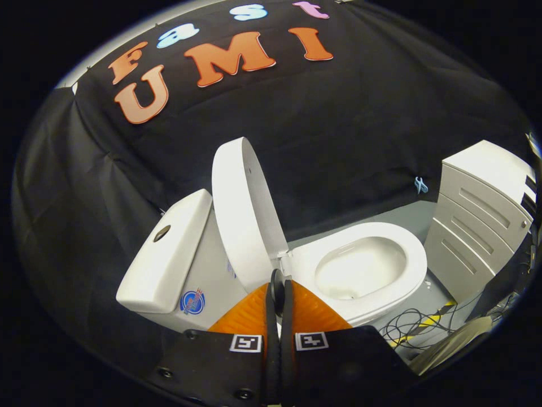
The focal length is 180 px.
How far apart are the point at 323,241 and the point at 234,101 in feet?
2.426

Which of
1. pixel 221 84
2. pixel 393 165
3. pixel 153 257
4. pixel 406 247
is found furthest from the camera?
pixel 393 165

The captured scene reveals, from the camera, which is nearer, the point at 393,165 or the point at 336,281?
the point at 336,281

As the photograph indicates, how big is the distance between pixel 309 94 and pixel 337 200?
0.675 m

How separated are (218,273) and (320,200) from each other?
0.809 m

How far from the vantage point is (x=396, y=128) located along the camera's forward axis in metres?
0.776

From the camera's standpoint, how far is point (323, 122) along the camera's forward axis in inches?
30.32

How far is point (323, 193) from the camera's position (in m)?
0.988

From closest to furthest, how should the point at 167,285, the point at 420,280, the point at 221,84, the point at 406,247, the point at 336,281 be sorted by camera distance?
the point at 167,285 < the point at 420,280 < the point at 406,247 < the point at 336,281 < the point at 221,84

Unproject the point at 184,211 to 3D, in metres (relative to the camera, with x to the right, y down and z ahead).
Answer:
(-0.186, 0.019, 0.369)

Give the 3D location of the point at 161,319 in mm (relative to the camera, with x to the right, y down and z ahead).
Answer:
(-179, 206, 196)

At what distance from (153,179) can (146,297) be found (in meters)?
0.885

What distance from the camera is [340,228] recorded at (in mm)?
1113

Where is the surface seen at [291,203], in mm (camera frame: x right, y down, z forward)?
(110, -2, 1015)

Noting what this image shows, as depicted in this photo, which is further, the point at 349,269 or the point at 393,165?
the point at 393,165

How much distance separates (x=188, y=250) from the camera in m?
0.273

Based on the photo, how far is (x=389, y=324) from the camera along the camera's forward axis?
47.7 centimetres

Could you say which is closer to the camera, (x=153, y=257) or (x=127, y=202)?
(x=153, y=257)

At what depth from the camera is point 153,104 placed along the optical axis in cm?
62.2

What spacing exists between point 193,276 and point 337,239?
435 millimetres

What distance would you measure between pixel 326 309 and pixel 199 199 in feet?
1.242

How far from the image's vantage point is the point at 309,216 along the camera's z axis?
1081mm

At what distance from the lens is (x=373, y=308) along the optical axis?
28.9cm
